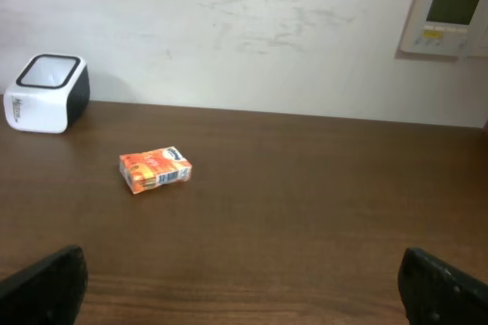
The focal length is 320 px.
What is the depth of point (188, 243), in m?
0.324
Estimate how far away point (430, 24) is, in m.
0.593
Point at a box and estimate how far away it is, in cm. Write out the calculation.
Position in the image: (151, 169)
Edges: (123, 175), (186, 160)
Size in pixels = √((186 - 123)² + (175 - 160)²) = 65 px
Physical size ≈ 7.7 cm
Distance = focal length × physical size / size in pixels = 320 × 7.7 / 65 = 37.9 cm
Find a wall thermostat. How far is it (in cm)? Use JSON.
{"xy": [448, 18], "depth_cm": 59.0}
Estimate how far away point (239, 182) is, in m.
0.427
